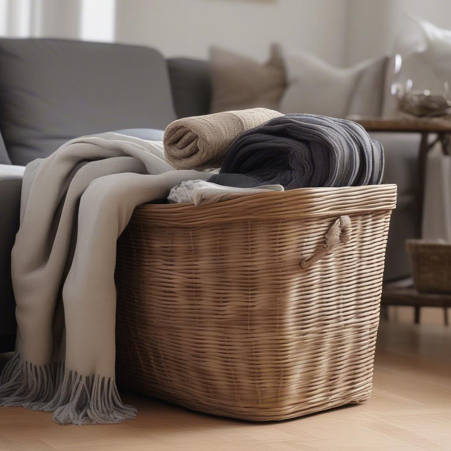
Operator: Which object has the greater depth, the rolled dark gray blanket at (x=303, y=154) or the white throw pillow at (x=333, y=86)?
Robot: The white throw pillow.
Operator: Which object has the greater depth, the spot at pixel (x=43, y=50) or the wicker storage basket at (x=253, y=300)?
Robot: The spot at pixel (x=43, y=50).
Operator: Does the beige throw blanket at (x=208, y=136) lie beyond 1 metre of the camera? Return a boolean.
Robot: True
